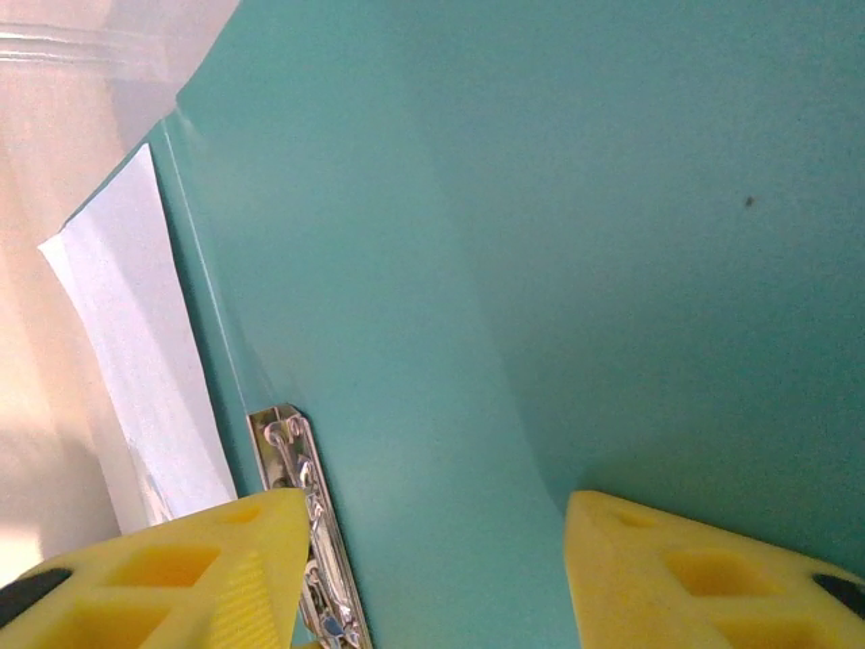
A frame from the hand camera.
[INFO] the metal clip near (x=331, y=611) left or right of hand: left
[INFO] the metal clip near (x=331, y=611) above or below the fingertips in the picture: below
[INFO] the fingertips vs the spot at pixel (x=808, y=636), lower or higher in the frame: higher
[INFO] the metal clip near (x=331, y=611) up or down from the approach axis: down
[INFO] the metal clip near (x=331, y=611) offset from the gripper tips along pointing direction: 3.8 centimeters
